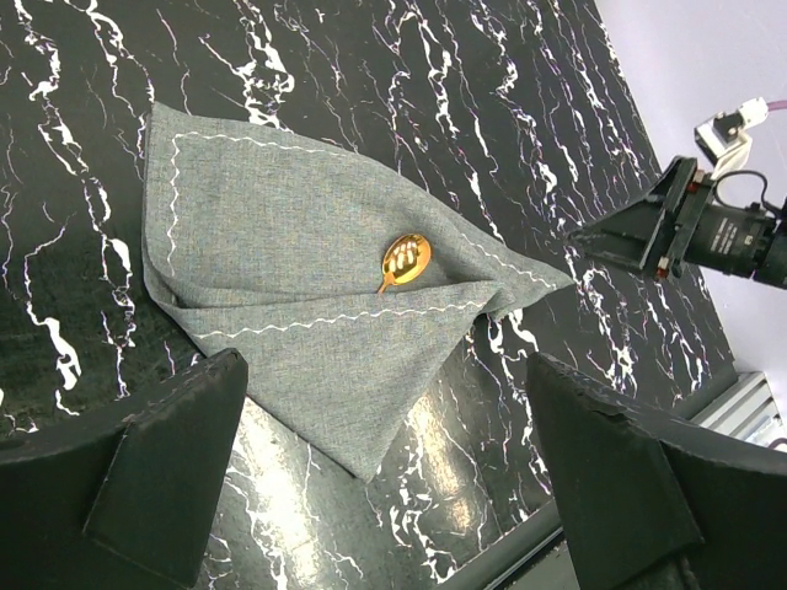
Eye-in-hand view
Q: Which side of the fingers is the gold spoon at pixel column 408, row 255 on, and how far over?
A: right 13 mm
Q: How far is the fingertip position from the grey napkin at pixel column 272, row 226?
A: 308 mm
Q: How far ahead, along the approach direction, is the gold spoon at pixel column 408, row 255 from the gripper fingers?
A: 252 mm
